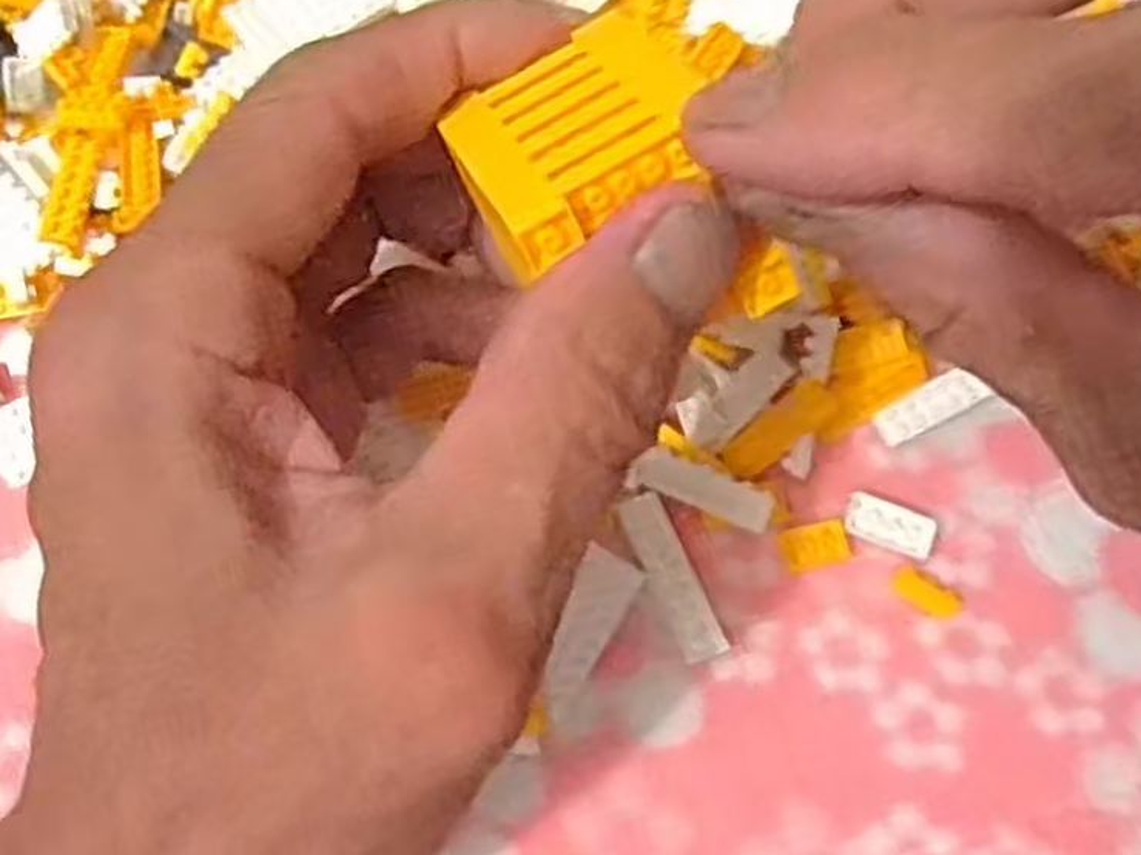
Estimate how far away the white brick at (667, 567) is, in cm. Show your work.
Endpoints: (632, 494), (710, 661)
Real span ≈ 3.5 cm
Span in the image = sqrt((710 - 632)^2 + (661 - 494)^2) = 184 px
Focal length ≈ 1230 px
Depth = focal length * real span / span in the image = 1230 * 3.5 / 184 = 23.4 cm
